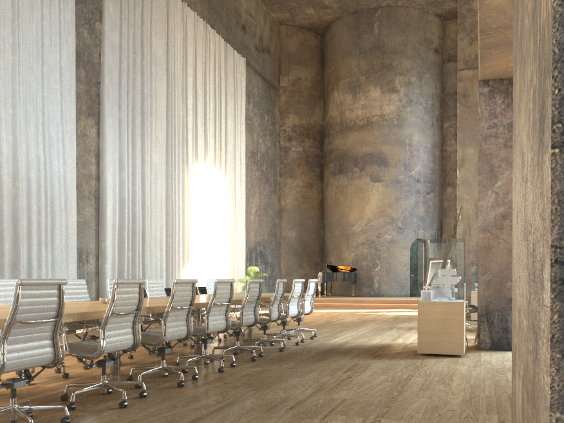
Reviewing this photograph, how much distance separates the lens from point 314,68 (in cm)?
2513

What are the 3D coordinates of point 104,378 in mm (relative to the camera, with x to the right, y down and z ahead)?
(-1468, 1373, 4578)

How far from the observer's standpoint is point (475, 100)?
1512 cm

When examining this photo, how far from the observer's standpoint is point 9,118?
10.4 m

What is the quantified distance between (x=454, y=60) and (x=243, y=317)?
19.8 meters

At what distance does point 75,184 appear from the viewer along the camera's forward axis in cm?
1186

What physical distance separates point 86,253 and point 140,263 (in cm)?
175

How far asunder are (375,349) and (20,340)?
537 centimetres

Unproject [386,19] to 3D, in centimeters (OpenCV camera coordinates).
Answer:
(406, -734, 2299)

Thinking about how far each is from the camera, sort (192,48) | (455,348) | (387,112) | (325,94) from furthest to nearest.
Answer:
(325,94), (387,112), (192,48), (455,348)

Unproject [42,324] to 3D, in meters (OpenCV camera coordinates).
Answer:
(-1.61, 0.76, 3.78)

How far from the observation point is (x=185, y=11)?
16.6m

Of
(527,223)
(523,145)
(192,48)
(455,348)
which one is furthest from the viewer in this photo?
(192,48)

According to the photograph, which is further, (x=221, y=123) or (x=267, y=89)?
(x=267, y=89)

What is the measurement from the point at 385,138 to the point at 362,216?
123 inches

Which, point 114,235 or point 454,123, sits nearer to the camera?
point 114,235

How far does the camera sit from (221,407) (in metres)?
4.34

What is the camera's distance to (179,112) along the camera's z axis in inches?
629

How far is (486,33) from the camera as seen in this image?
6.79 m

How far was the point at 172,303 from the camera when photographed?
5255 mm

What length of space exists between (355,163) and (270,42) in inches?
232

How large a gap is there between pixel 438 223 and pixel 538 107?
22.6 meters

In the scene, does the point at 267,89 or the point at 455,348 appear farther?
the point at 267,89
